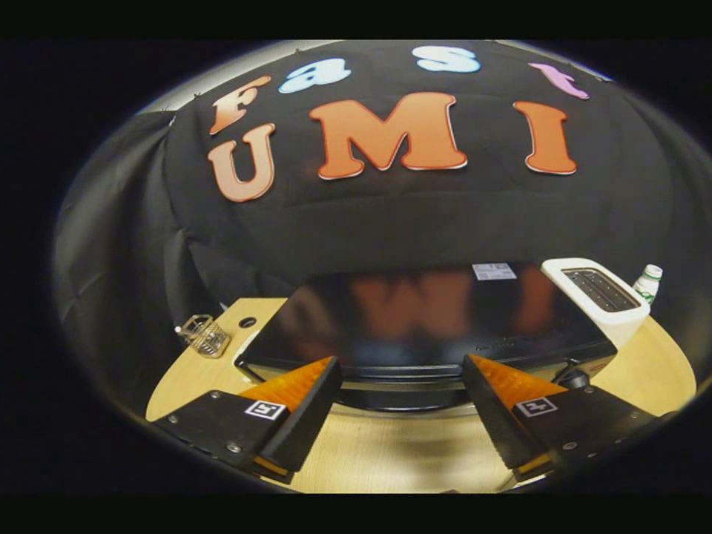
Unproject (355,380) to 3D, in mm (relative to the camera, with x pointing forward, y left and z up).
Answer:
(175, 4, -103)

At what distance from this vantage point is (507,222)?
0.506 meters

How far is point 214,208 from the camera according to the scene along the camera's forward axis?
0.703m

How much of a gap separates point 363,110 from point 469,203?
36.3 centimetres

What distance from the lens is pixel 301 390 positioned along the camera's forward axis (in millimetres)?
108

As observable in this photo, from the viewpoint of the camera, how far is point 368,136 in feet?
1.584

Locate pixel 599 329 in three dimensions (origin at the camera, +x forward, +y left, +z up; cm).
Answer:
(13.7, -23.1, -6.9)

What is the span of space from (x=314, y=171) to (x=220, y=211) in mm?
380

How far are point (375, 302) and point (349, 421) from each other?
205 millimetres

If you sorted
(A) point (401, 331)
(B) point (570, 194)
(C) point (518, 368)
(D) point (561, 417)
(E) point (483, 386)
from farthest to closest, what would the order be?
(B) point (570, 194), (A) point (401, 331), (C) point (518, 368), (E) point (483, 386), (D) point (561, 417)

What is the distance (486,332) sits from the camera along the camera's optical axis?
0.190 metres

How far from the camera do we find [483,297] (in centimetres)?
24.6

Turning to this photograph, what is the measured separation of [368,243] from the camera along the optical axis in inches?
24.63

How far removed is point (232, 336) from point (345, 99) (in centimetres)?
74.3

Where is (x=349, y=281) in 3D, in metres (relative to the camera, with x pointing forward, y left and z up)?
(0.353, 0.010, -0.024)

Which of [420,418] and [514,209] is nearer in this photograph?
[420,418]

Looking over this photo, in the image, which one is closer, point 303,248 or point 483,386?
point 483,386

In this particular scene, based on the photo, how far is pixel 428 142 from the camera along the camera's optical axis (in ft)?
1.512

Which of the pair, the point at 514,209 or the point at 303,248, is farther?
the point at 303,248

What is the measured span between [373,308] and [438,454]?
0.240m

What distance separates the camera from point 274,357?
21.7cm

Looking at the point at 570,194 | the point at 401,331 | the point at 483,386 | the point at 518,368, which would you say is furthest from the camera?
the point at 570,194

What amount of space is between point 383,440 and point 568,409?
28.6cm
